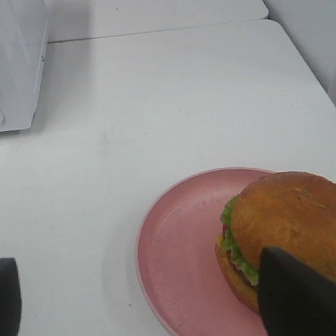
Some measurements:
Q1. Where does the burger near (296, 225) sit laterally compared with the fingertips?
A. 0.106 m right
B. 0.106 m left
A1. A.

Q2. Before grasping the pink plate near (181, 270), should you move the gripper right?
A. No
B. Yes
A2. B.

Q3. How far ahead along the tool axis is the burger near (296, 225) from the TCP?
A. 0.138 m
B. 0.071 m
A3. A.

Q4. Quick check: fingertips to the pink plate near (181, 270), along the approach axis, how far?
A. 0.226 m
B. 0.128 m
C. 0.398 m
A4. A.

